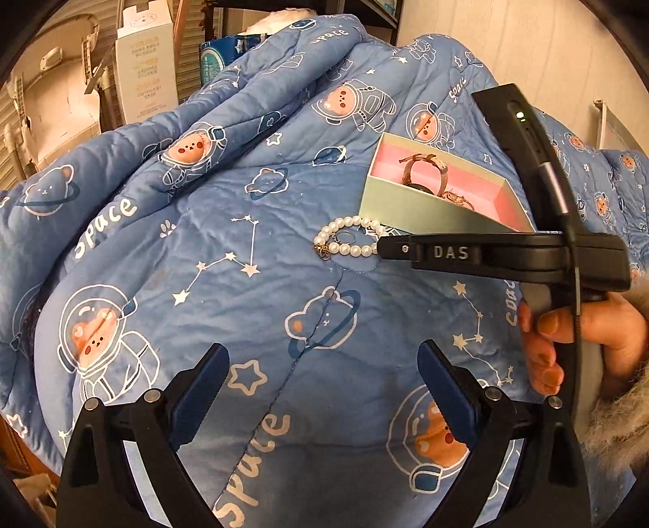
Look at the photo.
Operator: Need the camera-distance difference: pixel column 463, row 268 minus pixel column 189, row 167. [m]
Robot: -0.106 m
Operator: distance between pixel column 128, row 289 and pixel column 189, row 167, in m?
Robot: 0.136 m
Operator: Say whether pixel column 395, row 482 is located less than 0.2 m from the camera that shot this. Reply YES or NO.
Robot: YES
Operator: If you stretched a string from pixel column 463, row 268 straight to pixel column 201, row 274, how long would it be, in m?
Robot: 0.168 m
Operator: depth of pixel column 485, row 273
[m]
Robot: 0.094 m
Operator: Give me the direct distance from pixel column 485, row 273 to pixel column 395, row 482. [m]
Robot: 0.119 m
